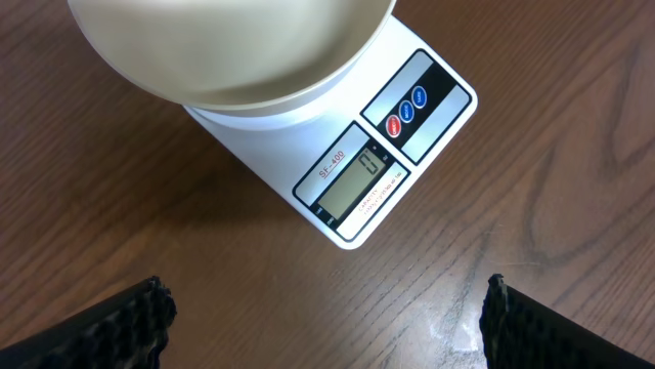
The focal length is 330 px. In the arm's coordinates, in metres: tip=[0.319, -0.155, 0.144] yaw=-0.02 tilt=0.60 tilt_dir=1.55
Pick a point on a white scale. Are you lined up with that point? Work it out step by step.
White scale: at (342, 153)
Spot straight below the gripper: (328, 259)
Error right in the image ~ 0.009 m
Error up in the image ~ 0.075 m
Image right, in the arm's axes = (cos(yaw), sin(yaw)) = (cos(-0.02), sin(-0.02)) = (1.000, -0.020)
Image up, in the arm's axes = (-sin(yaw), cos(yaw)) = (0.020, 1.000)
Move = error right * image right + error up * image up = 0.009 * (1.000, -0.020) + 0.075 * (0.020, 1.000) = (0.010, 0.075) m
Target = tip + move = (0.319, -0.155) + (0.010, 0.075) = (0.329, -0.080) m
Distance to move = sqrt(0.010**2 + 0.075**2) = 0.076 m
Lined up (within 0.02 m)? 0.076 >= 0.02, so no
